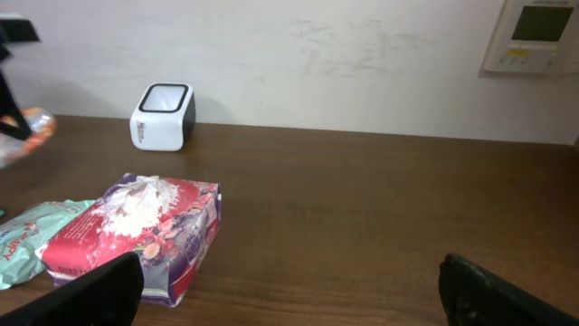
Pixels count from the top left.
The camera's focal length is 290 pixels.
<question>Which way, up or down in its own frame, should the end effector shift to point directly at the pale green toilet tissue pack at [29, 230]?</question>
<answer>down</answer>
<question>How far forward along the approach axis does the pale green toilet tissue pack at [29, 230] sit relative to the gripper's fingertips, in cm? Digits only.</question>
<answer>16.2</answer>
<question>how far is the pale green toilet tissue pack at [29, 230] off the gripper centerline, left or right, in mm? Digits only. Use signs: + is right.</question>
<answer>-258</answer>
